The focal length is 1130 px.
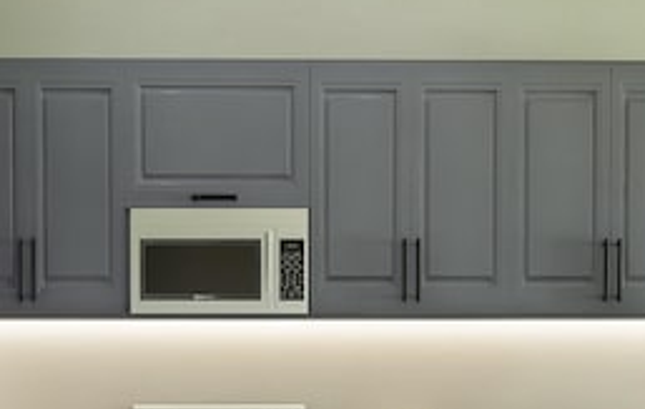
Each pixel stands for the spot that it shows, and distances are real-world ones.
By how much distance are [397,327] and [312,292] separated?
57cm

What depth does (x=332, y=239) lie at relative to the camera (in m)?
4.18

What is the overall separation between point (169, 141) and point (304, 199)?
536mm

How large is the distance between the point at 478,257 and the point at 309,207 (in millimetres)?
647

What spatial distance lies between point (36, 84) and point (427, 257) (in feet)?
5.10

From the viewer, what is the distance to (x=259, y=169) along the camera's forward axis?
4.16m

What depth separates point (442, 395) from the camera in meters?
4.56

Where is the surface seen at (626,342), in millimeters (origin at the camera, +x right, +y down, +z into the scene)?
(1225, 562, 4623)

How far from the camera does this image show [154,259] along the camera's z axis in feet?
13.4

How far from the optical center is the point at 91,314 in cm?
409

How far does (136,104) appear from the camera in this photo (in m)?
4.13

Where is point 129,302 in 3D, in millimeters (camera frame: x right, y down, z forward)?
(-704, 356, 4085)

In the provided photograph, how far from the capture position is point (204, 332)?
4.51 meters

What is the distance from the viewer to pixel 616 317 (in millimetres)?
4255

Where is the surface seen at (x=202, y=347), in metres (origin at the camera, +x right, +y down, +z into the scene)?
(-0.48, 0.57, 4.50)

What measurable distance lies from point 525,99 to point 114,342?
72.6 inches

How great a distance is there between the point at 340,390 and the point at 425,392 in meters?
0.35

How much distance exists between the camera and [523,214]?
4.23 metres
